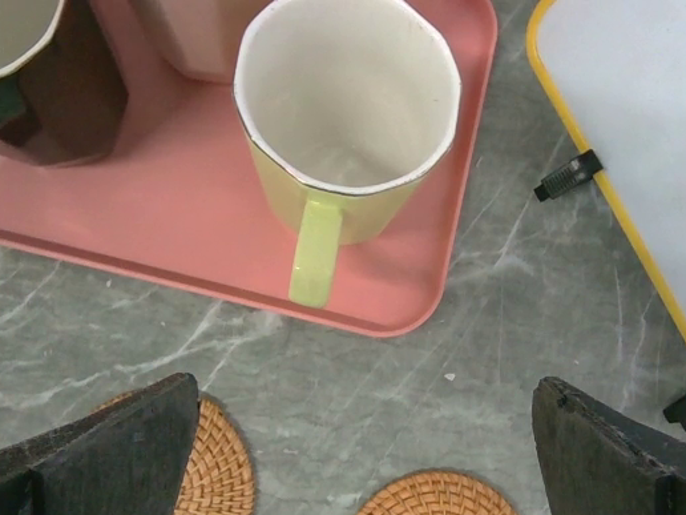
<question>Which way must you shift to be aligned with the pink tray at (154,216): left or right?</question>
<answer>left</answer>
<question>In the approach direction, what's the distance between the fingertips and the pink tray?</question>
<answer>15.3 cm</answer>
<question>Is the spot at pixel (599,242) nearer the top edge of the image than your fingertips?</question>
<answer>yes</answer>
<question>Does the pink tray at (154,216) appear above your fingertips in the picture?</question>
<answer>yes</answer>
